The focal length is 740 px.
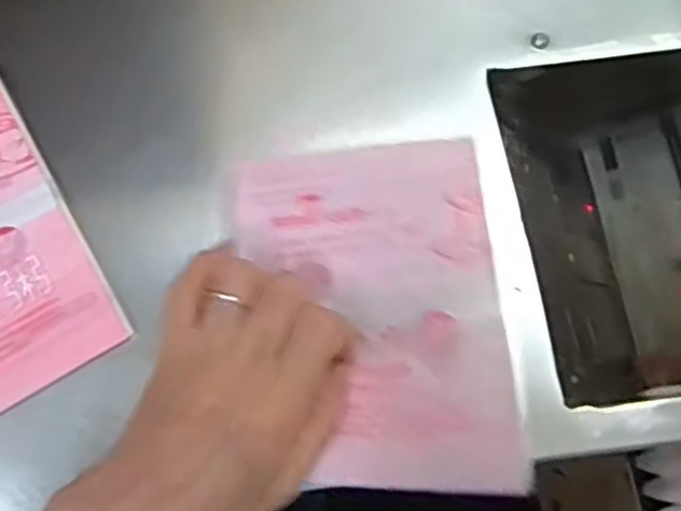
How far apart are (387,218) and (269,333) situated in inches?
3.40

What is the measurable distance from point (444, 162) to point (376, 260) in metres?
0.056

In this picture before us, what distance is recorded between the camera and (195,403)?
0.298 meters

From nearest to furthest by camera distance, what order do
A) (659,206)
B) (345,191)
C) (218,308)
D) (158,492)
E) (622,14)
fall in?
1. (158,492)
2. (218,308)
3. (345,191)
4. (622,14)
5. (659,206)

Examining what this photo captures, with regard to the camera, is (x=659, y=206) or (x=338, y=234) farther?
(x=659, y=206)

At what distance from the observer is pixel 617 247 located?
0.559 metres

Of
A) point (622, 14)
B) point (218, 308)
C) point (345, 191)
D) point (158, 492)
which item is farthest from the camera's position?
point (622, 14)

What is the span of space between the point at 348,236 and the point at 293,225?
1.05 inches

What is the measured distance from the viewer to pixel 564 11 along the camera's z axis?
42.1cm

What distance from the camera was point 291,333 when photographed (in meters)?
0.310

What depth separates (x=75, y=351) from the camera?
1.102 ft

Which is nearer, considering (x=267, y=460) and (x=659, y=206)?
(x=267, y=460)

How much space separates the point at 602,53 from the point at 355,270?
7.31 inches

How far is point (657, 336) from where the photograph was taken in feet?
1.765

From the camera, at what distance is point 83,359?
1.101ft

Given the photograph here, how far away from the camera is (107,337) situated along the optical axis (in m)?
0.340

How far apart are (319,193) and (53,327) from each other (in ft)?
0.455

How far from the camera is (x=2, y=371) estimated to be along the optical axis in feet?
1.095

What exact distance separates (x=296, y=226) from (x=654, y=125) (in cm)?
31.6

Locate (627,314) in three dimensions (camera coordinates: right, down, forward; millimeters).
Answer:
(199, 39, 552)

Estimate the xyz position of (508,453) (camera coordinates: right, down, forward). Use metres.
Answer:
(0.067, 0.080, 0.325)

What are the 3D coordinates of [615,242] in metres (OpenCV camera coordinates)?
(0.196, -0.012, 0.560)

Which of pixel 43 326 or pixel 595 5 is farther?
pixel 595 5
